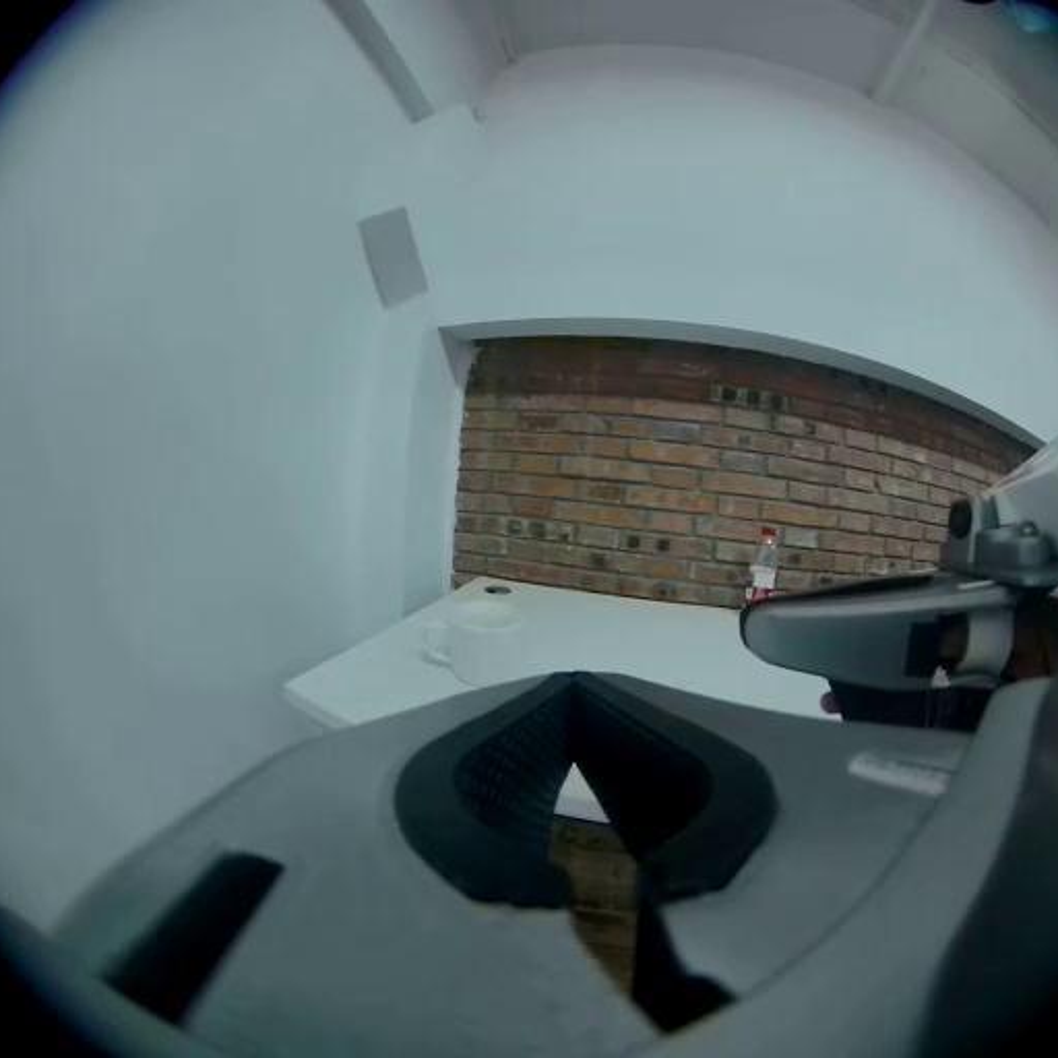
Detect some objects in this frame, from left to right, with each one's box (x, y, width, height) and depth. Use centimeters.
1. white mug: [424, 599, 97, 87], 36.4 cm
2. clear plastic bottle: [744, 527, 33, 78], 63.7 cm

